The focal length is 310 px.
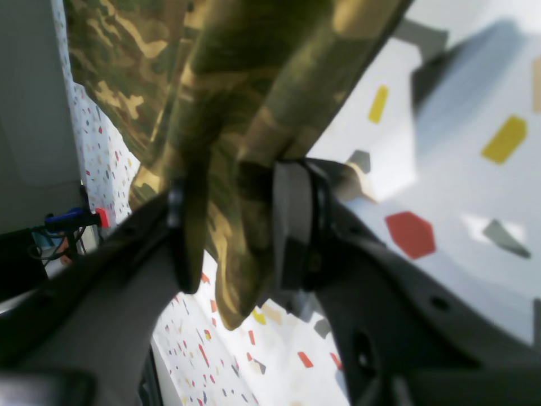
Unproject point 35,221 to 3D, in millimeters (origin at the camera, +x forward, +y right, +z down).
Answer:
(578, -471, 37)

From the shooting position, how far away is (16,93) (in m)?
0.46

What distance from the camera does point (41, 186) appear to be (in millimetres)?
557

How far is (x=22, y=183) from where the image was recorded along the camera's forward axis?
0.53 meters

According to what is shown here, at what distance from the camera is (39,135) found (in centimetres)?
51.4

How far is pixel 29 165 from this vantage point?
52.4 cm

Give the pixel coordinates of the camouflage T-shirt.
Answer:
(221, 102)

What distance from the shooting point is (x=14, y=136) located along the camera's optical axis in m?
0.49

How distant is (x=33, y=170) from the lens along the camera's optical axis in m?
0.53

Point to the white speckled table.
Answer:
(473, 186)

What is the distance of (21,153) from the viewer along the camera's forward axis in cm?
50.8
